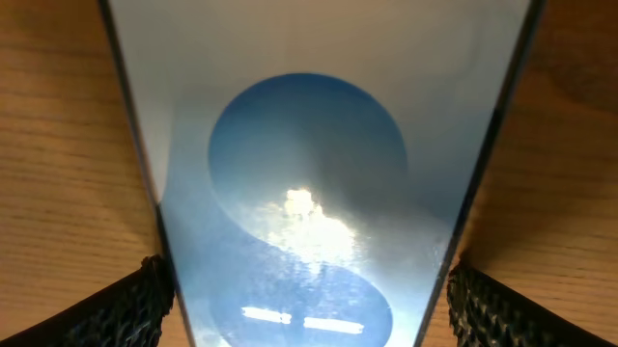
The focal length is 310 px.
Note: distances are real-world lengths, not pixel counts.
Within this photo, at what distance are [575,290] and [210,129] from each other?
11.6cm

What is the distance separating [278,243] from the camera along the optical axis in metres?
0.086

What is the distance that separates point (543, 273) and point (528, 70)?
0.206 feet

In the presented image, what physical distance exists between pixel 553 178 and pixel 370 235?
1.86 inches

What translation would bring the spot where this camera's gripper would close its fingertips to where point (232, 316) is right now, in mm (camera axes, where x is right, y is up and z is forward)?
(-25, -13, 8)

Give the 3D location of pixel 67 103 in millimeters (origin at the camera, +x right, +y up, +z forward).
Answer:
(-57, 16, 72)

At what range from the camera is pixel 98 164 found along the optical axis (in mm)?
80

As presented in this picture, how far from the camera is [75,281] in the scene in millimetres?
103

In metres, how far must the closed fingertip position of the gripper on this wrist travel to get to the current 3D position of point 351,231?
0.025

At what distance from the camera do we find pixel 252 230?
0.085m

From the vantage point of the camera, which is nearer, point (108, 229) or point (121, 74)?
point (121, 74)

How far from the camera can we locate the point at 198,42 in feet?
0.205

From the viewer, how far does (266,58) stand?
0.207 feet

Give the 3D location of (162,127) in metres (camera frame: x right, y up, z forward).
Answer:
(-0.034, 0.011, 0.072)

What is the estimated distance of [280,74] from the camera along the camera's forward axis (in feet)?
0.212

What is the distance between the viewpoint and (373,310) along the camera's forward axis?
0.099 meters

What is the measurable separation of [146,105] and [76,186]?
0.115 feet

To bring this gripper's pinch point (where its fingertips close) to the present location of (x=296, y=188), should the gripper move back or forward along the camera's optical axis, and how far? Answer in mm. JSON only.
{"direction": "back", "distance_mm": 18}

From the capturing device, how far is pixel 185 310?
0.105 meters

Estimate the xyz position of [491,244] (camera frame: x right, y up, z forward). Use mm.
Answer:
(51, -20, 88)

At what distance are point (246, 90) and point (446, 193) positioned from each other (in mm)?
54

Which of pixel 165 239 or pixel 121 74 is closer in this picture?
pixel 121 74

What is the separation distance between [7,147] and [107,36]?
0.144 ft

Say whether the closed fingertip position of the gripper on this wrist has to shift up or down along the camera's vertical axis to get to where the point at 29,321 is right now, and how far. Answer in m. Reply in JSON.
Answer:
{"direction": "down", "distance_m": 0.021}
